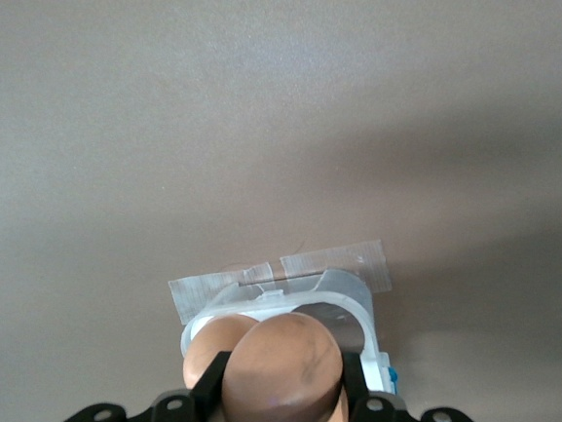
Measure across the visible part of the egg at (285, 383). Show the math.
Physical span ≈ 4.0 cm
Endpoints: (222, 383), (340, 383)
Span in pixels = 340 − 222 = 118 px
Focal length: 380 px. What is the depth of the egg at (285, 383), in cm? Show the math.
Depth = focal length × physical span / span in pixels = 380 × 4.0 / 118 = 12.9 cm
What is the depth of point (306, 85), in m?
0.180
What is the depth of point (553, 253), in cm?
18.6
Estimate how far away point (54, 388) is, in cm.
27.7
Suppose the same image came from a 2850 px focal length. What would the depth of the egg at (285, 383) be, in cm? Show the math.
Depth = focal length × physical span / span in pixels = 2850 × 4.0 / 118 = 96.6 cm
